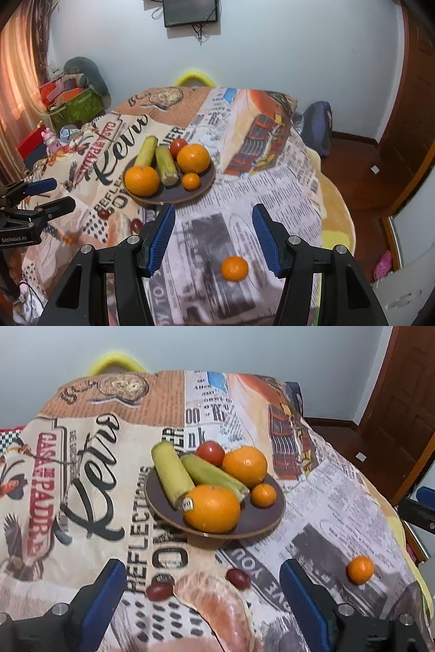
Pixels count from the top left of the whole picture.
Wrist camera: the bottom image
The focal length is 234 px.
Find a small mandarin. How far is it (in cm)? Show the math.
Pixel: (264, 495)
Edge pixels: (263, 482), (263, 508)
Span in the image = 508 - 482 = 26 px
Actual span ≈ 3.5 cm
Depth = focal length * actual span / span in the image = 234 * 3.5 / 26 = 31.5 cm
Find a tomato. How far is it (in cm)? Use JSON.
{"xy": [209, 452], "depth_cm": 34.5}
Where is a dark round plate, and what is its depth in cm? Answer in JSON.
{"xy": [265, 517], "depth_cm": 29.4}
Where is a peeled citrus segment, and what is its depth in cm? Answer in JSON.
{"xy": [220, 612], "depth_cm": 20.1}
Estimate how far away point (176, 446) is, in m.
0.41
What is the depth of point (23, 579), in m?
0.20
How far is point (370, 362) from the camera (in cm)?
140.9
